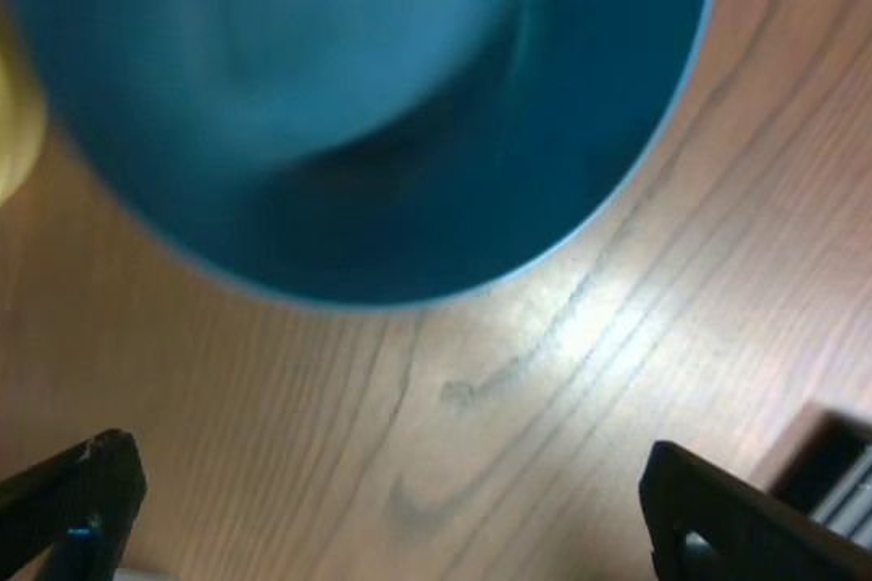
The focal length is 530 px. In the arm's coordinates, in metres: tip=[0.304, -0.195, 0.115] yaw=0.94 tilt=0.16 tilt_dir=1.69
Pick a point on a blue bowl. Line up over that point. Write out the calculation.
Blue bowl: at (386, 223)
Going straight down, the gripper lands at: (349, 275)
Error right in the picture: about 0.013 m
Error up in the picture: about 0.025 m
Picture right, in the arm's axes = (cos(yaw), sin(yaw)) = (cos(0.94), sin(0.94)) = (0.590, 0.808)
Picture up, in the arm's axes = (-sin(yaw), cos(yaw)) = (-0.808, 0.590)
Move = error right * picture right + error up * picture up = 0.013 * (0.590, 0.808) + 0.025 * (-0.808, 0.590) = (-0.013, 0.025) m
Goal = tip + move = (0.304, -0.195) + (-0.013, 0.025) = (0.291, -0.170) m
Distance to move = sqrt((-0.013)^2 + 0.025^2) = 0.028 m
Already lined up (within 0.02 m)? 0.028 >= 0.02, so no
